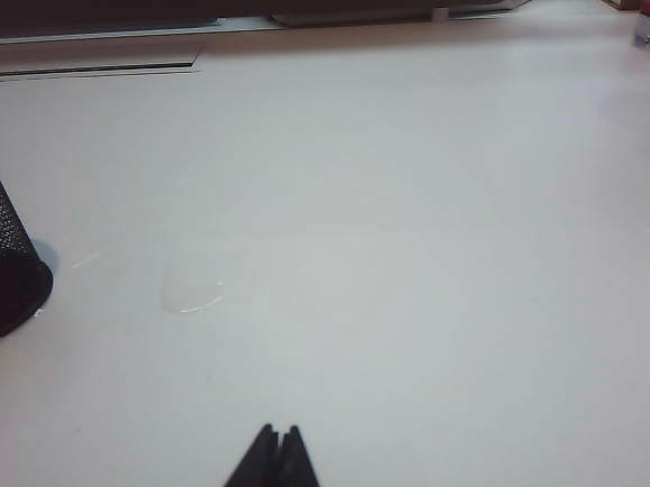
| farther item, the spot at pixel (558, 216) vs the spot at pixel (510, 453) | the spot at pixel (558, 216) |
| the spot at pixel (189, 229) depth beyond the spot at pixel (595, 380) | 11.2 centimeters |
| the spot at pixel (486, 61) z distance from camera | 58.5 centimeters |
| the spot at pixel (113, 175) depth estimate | 41.7 centimeters |
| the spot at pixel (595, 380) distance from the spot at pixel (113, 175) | 36.7 centimeters |
